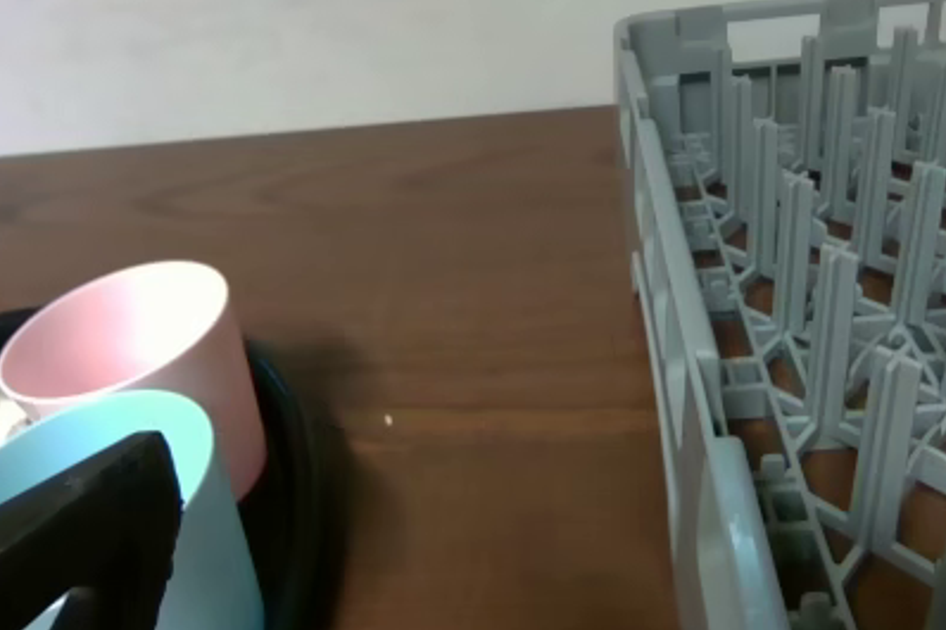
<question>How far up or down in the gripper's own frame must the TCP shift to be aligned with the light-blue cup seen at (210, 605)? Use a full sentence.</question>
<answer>The up/down move of the end effector in its own frame that lines it up with the light-blue cup seen at (210, 605) is 116 mm down.</answer>
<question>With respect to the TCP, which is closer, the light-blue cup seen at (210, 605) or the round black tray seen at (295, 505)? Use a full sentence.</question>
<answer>Among the light-blue cup seen at (210, 605) and the round black tray, the end effector's fingertips are closer to the light-blue cup.</answer>
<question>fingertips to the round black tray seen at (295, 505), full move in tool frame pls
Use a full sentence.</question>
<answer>The TCP reaches the round black tray seen at (295, 505) after a tool-frame translation of 99 mm to the left, 142 mm down and 138 mm forward.</answer>
